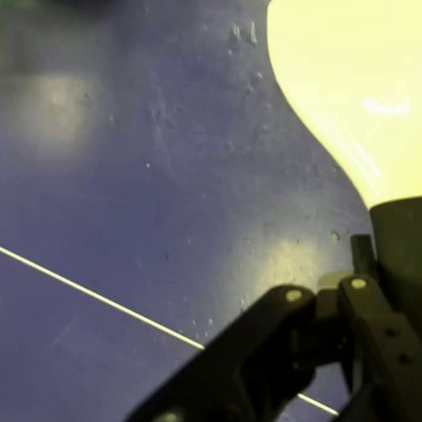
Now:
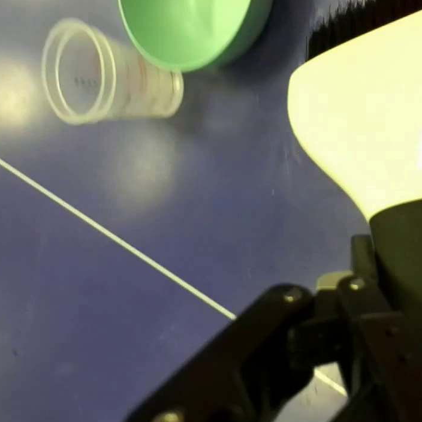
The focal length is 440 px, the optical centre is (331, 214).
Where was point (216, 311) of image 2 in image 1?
[109, 311]
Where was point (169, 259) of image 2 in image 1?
[38, 254]
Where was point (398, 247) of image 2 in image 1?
moved
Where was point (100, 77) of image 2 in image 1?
out of view
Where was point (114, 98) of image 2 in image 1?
out of view
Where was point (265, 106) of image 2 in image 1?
[113, 45]
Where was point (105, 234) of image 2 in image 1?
out of view
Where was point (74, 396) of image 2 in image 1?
out of view
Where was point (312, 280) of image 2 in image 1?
[216, 270]
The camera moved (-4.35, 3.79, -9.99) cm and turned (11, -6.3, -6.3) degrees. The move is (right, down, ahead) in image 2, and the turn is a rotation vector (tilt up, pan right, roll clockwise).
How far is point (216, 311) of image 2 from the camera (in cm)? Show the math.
In image 1: (109, 311)
Lens distortion: small
Without the rotation = (109, 311) rotated by (-11, 6.3, 6.3) degrees = (142, 374)
Parallax in x = 142 - 216 = -74 px
Pixels from centre = 142 - 331 = -189 px
Depth = (focal length · move right - pixels from centre · move ahead) / parallax = (440 · (-4.35) - (-189) · (-9.99)) / (-74) = (-1914 - 1888.11) / (-74) = -3802.11 / (-74) = 51.4 cm
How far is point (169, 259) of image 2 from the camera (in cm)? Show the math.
In image 1: (38, 254)
Lens distortion: small
Without the rotation = (38, 254) rotated by (-11, 6.3, 6.3) degrees = (89, 307)
Parallax in x = 89 - 169 = -80 px
Pixels from centre = 89 - 331 = -242 px
Depth = (focal length · move right - pixels from centre · move ahead) / parallax = (440 · (-4.35) - (-242) · (-9.99)) / (-80) = (-1914 - 2417.58) / (-80) = -4331.58 / (-80) = 54.1 cm
